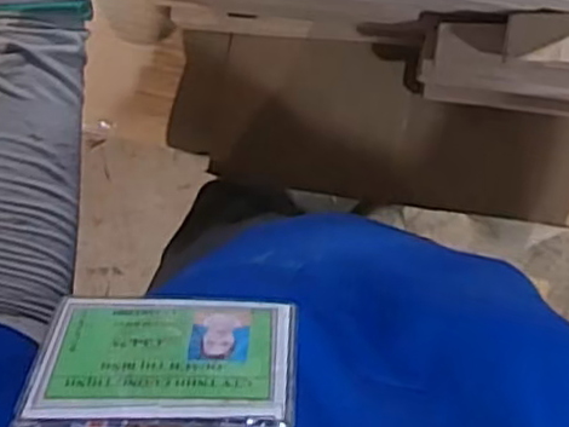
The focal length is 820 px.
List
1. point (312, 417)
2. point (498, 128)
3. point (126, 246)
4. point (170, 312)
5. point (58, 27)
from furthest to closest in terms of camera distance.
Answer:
1. point (126, 246)
2. point (498, 128)
3. point (58, 27)
4. point (170, 312)
5. point (312, 417)

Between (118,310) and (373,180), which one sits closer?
(118,310)

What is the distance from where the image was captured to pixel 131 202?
1521 mm

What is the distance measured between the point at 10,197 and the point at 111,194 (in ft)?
3.587

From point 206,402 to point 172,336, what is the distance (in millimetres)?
38

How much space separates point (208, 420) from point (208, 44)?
0.498 m

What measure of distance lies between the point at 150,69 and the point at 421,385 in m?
0.495

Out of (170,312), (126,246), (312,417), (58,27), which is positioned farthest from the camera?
(126,246)

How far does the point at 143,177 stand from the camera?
151.0 cm

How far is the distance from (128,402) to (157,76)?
1.612 feet

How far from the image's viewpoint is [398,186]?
0.730m

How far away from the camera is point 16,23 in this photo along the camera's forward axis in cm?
43.1

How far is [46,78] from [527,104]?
0.415m

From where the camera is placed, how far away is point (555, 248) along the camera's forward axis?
1.454 m

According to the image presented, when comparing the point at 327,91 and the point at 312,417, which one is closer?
the point at 312,417

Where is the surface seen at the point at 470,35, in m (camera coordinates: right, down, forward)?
(0.124, -0.119, 0.551)

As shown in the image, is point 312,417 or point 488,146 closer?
point 312,417

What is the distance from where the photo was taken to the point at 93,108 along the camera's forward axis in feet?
2.520

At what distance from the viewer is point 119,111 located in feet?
2.488

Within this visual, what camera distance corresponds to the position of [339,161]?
2.405 ft

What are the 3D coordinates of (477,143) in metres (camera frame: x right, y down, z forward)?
(0.165, -0.060, 0.707)

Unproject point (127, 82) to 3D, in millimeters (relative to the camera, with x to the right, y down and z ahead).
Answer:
(-148, -124, 766)

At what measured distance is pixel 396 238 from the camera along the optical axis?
511mm
